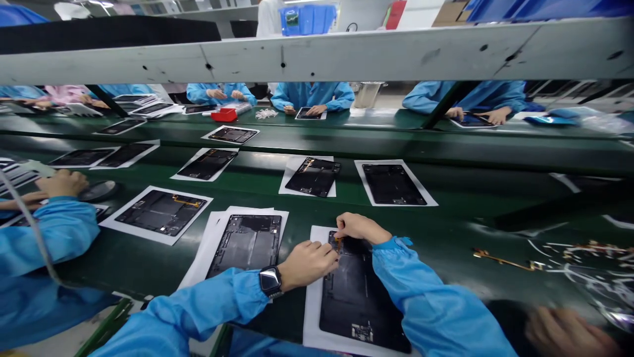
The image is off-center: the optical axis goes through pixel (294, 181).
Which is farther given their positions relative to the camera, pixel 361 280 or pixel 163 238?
pixel 163 238

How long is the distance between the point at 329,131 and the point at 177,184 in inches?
33.63

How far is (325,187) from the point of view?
54.0cm

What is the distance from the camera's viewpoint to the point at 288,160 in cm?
66.5

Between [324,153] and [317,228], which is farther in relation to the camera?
[324,153]

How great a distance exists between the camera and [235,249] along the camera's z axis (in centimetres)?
39.7

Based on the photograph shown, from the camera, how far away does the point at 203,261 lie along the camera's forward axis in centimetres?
37.8

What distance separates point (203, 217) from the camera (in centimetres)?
47.6

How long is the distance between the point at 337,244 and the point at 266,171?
1.364ft

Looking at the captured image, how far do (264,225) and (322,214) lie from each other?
0.170m

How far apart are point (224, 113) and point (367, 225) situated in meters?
1.043

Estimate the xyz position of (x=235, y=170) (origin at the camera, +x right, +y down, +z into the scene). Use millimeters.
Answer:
(-246, -59, 635)

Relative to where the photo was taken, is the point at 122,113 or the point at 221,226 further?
the point at 122,113

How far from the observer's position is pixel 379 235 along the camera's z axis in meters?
0.307

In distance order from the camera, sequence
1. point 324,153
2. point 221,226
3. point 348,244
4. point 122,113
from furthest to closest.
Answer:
1. point 122,113
2. point 324,153
3. point 221,226
4. point 348,244

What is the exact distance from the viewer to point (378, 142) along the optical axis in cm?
85.7

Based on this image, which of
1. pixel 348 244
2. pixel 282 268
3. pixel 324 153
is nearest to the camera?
pixel 282 268

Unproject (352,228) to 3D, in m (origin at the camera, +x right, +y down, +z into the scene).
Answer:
(0.128, 0.136, 0.338)

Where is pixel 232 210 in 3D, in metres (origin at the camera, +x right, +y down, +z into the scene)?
(-0.197, 0.120, 0.484)

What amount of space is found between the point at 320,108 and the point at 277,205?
0.835 meters

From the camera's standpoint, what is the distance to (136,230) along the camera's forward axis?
0.452 metres

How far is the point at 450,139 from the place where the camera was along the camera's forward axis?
0.798m

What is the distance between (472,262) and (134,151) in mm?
1343
